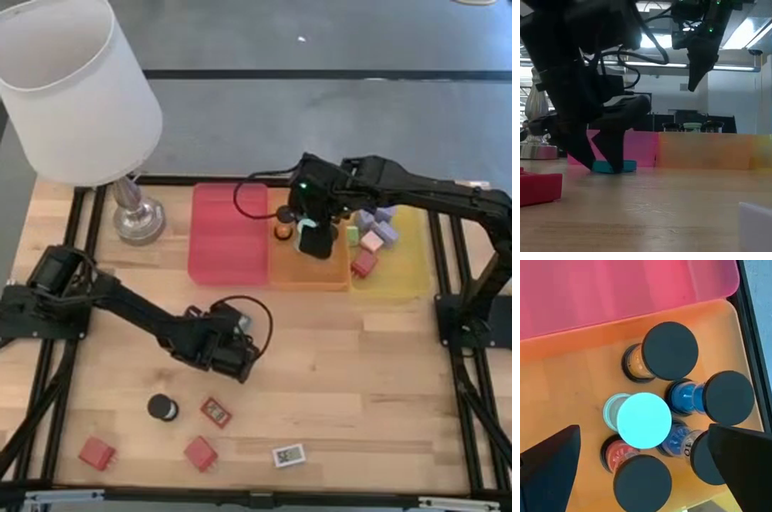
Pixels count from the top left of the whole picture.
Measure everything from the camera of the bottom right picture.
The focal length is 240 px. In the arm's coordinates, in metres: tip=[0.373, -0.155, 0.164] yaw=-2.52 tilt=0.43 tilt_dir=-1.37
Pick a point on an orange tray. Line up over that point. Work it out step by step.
Orange tray: pixel (528, 395)
Going straight down, the gripper lands at: (619, 421)
Error right in the image ≈ -0.085 m
Error up in the image ≈ 0.022 m
Image right, in the arm's axes = (cos(yaw), sin(yaw)) = (cos(-2.52), sin(-2.52)) = (-0.813, -0.582)
Image up, in the arm's axes = (-sin(yaw), cos(yaw)) = (0.582, -0.813)
Move = error right × image right + error up × image up = -0.085 × (-0.813, -0.582) + 0.022 × (0.582, -0.813) = (0.082, 0.032) m
Goal = tip + move = (0.373, -0.155) + (0.082, 0.032) = (0.455, -0.123) m
Distance to move = √(0.082² + 0.032²) = 0.088 m
Lined up before the move (within 0.02 m)? 0.088 ≥ 0.02, so no
